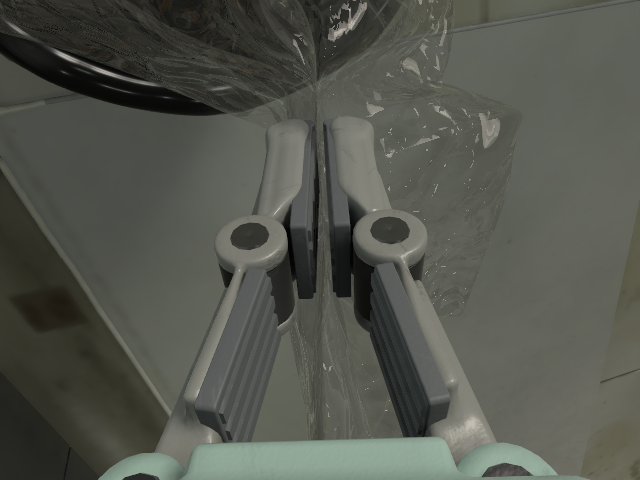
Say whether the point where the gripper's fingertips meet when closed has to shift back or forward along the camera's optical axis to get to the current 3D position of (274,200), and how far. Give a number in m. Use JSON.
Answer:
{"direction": "back", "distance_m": 0.024}

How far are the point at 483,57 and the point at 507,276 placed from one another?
36.3cm

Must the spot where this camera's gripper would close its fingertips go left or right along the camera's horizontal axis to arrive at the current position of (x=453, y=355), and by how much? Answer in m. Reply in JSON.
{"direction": "right", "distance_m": 0.023}

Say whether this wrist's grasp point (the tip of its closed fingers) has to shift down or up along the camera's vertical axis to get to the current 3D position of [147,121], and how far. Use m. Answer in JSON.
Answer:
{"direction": "up", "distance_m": 0.111}

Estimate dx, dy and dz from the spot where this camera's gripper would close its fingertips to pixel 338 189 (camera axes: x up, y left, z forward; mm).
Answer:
(-3, -4, -21)

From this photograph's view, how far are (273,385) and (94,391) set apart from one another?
0.27 meters

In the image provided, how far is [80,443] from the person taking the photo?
2.641 feet

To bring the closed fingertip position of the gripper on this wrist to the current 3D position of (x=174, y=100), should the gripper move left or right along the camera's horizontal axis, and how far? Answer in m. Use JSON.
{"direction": "left", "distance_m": 0.078}

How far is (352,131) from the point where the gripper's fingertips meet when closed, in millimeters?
16

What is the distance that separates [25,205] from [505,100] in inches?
22.51

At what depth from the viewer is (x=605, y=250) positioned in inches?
32.38

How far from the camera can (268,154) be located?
0.418ft

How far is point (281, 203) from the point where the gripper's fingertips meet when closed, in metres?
0.03

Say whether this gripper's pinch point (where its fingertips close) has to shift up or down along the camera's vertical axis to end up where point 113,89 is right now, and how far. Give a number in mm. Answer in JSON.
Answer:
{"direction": "up", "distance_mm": 62}

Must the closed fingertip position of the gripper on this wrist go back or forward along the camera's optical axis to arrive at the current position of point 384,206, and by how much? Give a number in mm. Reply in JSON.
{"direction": "back", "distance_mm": 19}

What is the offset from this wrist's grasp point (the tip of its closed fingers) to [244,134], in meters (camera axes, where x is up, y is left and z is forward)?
(0.104, 0.086, 0.437)

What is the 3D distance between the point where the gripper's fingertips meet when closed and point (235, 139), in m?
0.46

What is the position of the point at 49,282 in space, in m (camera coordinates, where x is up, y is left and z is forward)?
(-0.052, 0.334, 0.627)

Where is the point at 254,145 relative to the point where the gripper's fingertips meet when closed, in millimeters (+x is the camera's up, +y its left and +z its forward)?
(94, 76, 447)

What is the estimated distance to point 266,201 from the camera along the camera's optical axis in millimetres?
113
